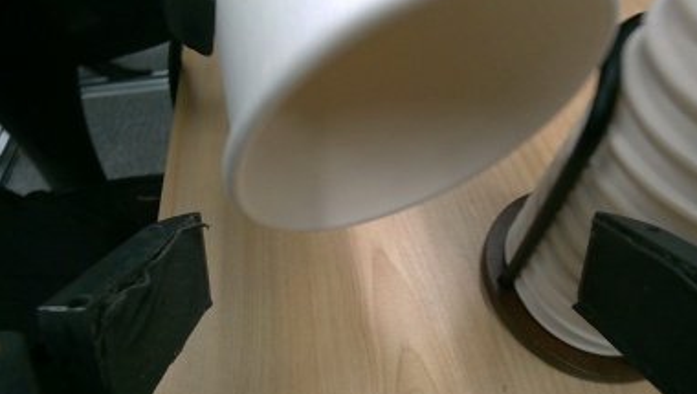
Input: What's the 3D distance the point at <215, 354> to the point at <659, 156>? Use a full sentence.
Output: The real-world distance between the point at <215, 354> and the point at <659, 156> is approximately 19.5 cm.
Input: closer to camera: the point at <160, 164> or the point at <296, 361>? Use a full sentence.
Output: Between the point at <296, 361> and the point at <160, 164>, the nearer to the camera turns out to be the point at <296, 361>.
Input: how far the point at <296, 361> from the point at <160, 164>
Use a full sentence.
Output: The real-world distance between the point at <296, 361> and the point at <160, 164> is approximately 104.1 cm.
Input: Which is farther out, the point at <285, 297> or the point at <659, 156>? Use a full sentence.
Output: Given the point at <285, 297> and the point at <659, 156>, the farther one from the lens is the point at <285, 297>.
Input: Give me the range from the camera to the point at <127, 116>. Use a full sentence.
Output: The z-distance from the camera to the point at <127, 116> is 121.2 cm.
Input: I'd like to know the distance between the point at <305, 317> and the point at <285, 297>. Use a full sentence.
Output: In the real scene, the point at <305, 317> and the point at <285, 297> are separated by 1.6 cm, point to point.
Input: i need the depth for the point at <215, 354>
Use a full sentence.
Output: The camera sees the point at <215, 354> at a depth of 19.5 cm.
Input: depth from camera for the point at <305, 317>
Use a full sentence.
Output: As far as I can tell, the point at <305, 317> is 20.5 cm from the camera.
